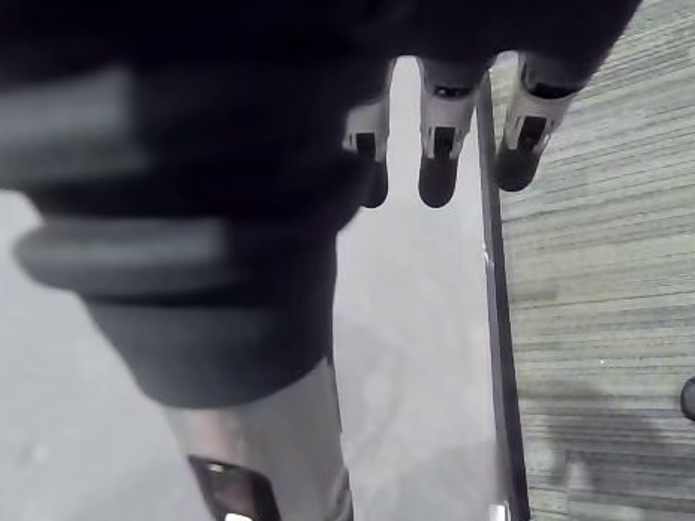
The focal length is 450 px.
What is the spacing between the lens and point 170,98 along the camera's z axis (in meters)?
0.044

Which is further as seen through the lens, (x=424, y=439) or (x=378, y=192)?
(x=424, y=439)

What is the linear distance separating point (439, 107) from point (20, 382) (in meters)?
0.188

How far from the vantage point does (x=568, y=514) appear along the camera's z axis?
53.8cm

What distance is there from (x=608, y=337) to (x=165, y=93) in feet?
2.111

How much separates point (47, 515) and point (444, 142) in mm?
208

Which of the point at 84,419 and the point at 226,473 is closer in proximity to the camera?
the point at 226,473

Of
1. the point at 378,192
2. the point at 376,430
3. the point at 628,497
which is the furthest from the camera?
the point at 628,497

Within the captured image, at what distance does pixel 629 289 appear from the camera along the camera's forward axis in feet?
1.868

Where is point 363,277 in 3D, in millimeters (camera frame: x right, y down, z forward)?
(14, 16, 414)

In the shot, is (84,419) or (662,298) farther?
(662,298)

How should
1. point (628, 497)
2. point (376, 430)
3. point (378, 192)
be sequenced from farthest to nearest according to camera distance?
point (628, 497)
point (376, 430)
point (378, 192)

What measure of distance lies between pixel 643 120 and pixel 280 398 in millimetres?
717

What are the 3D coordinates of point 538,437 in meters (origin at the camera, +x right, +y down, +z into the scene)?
(0.260, 0.241, 0.582)

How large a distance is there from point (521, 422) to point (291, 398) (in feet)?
2.043

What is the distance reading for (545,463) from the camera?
56.8 cm

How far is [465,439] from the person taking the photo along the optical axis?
51.8cm

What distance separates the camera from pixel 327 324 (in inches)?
2.86

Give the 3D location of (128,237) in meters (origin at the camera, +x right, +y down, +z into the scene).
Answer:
(-0.024, -0.002, 0.052)

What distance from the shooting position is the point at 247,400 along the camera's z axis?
0.064 m

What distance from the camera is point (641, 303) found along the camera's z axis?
55.7 centimetres

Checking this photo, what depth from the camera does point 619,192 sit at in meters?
0.608

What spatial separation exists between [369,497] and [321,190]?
0.350 metres
